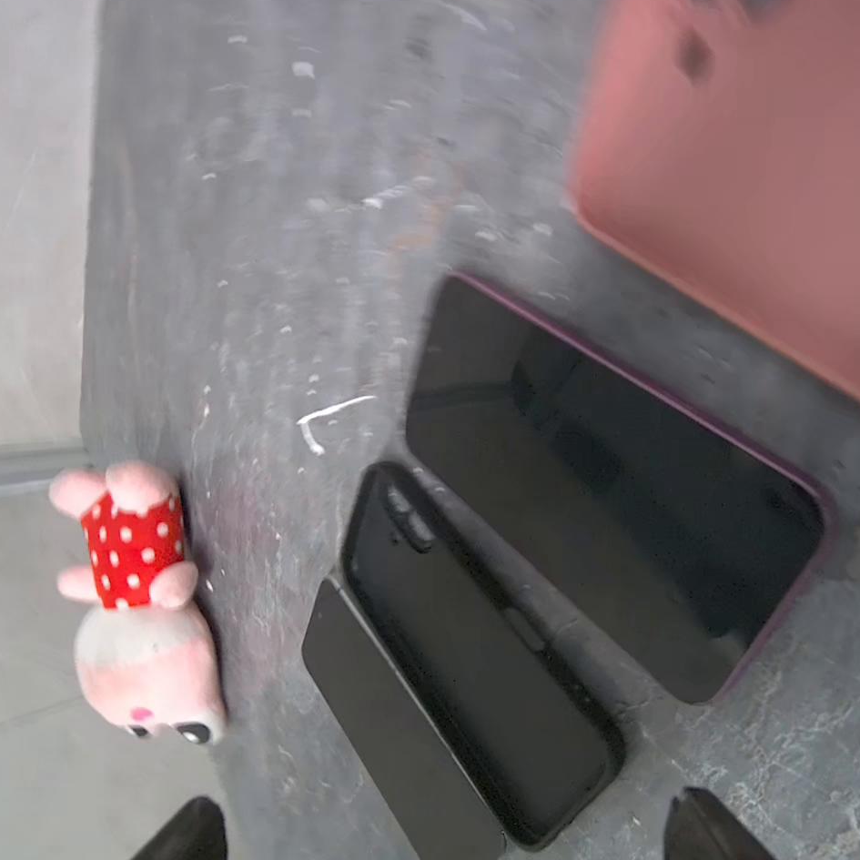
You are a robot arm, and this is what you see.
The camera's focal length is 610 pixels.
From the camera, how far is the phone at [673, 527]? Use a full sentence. The z-distance from the camera to the phone at [673, 527] is 179 mm.
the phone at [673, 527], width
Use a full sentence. Width-wise, the phone at [673, 527] comes in at 73 mm.
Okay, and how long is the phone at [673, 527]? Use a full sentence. The longest visible dimension of the phone at [673, 527] is 152 mm.
